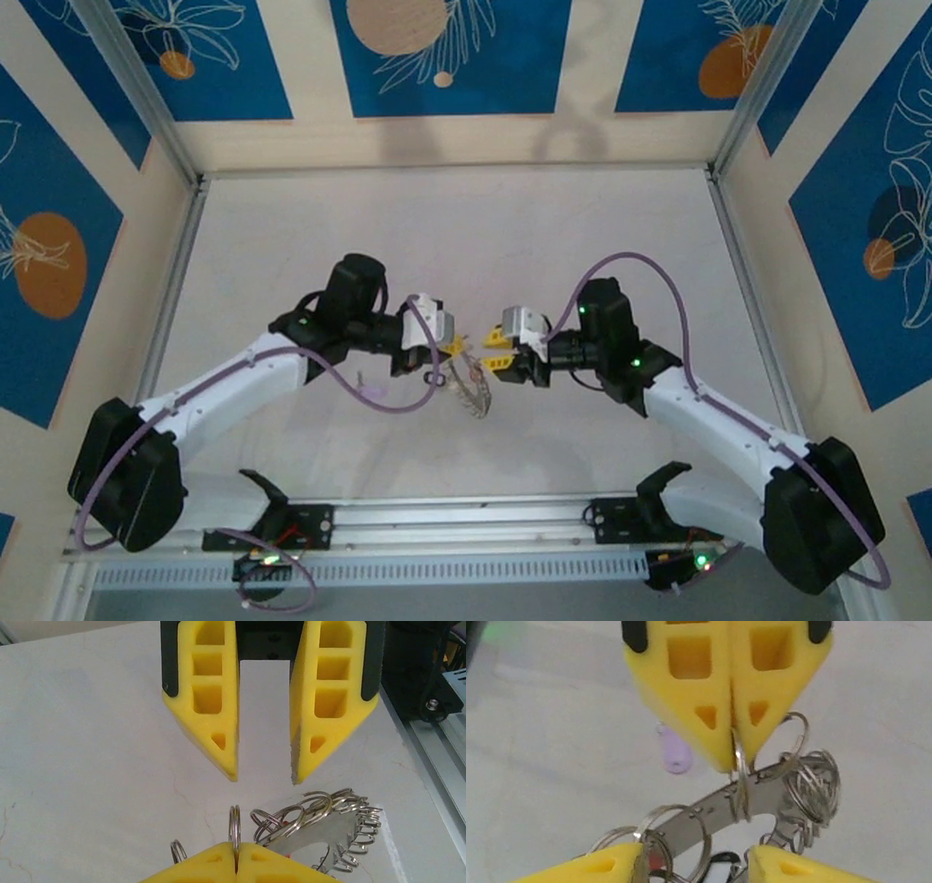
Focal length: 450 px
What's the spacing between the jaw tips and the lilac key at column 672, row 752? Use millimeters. 257 mm
